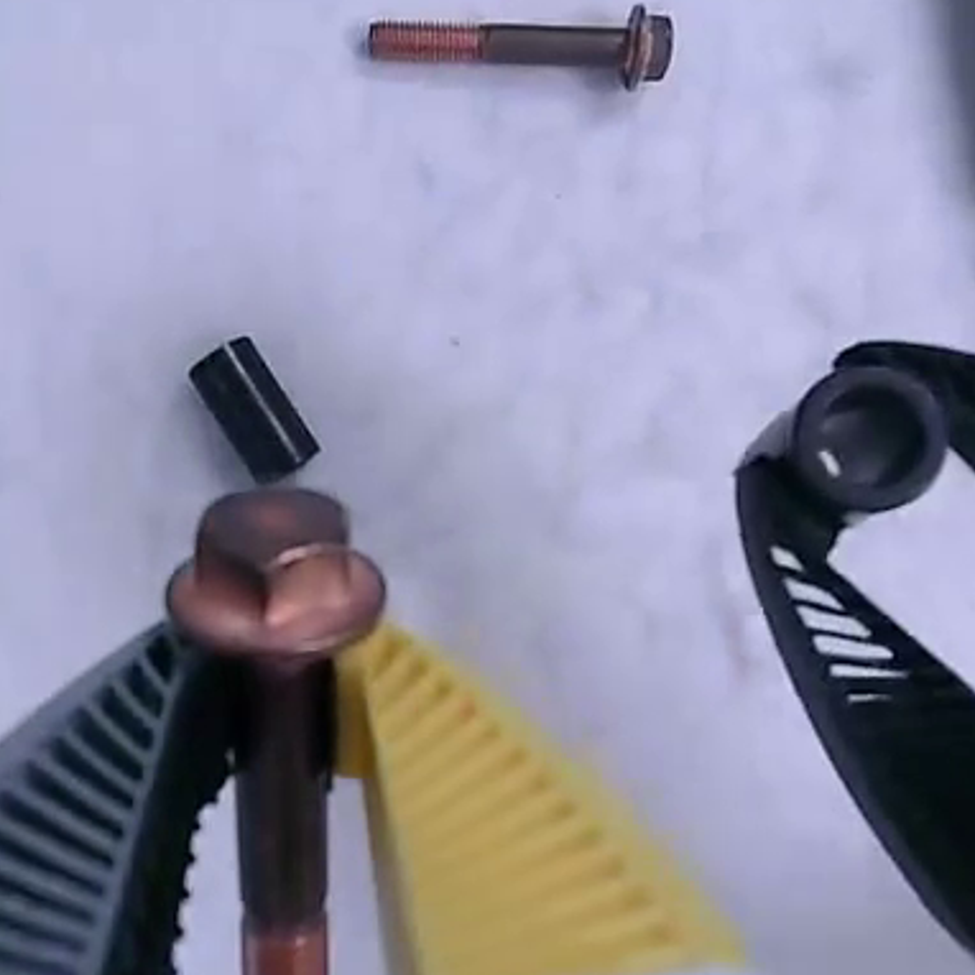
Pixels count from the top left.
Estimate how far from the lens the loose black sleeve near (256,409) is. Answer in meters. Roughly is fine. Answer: 0.27m
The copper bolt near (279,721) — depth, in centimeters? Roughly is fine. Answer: 11cm
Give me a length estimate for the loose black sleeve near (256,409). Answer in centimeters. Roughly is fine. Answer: 4cm
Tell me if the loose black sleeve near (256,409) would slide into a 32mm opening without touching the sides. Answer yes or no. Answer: yes
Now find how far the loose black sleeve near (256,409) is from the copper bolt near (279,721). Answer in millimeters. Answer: 166mm
